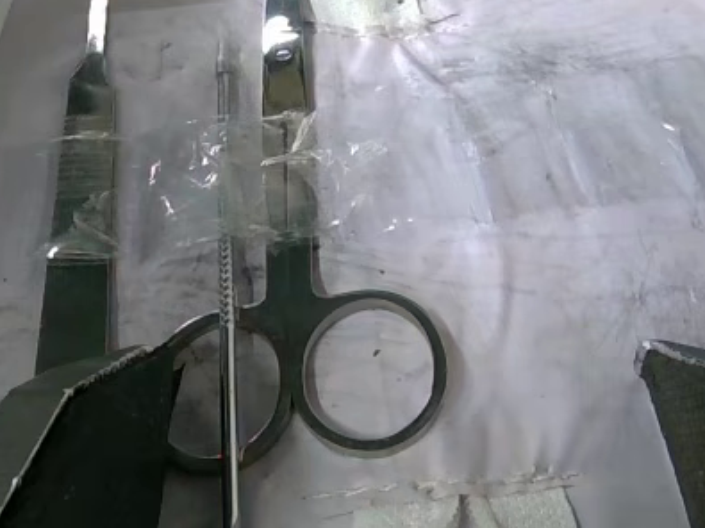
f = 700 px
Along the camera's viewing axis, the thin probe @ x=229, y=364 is 10.3 centimetres out.
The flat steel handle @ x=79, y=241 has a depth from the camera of 11.8 centimetres.
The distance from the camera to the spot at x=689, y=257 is 11.3 centimetres.
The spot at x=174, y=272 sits 11.3 centimetres from the camera.
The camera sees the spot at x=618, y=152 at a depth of 12.8 centimetres.
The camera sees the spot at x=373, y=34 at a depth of 15.4 centimetres.
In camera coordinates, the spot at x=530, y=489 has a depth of 8.9 centimetres.
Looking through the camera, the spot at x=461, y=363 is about 10.2 centimetres away.
